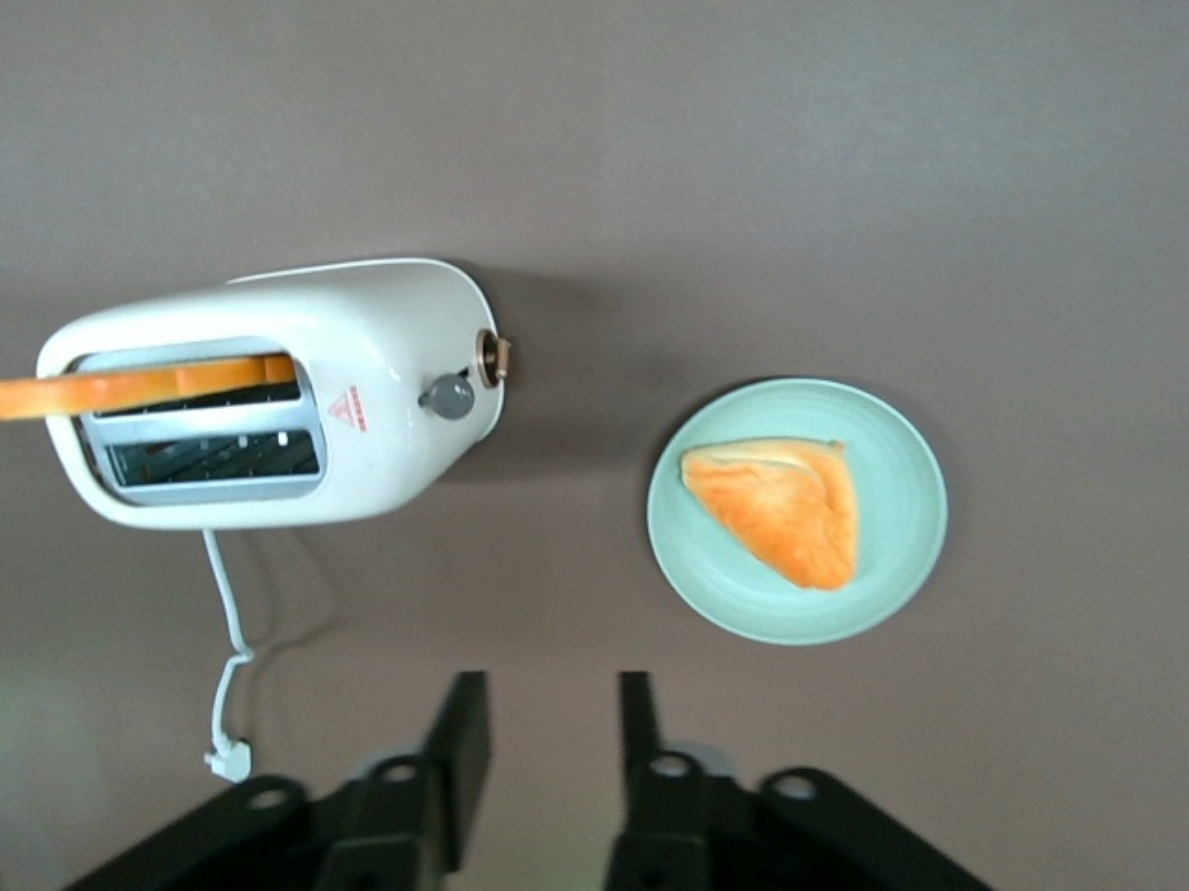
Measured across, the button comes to 24 mm.
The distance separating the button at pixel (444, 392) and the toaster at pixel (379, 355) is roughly 37 mm.
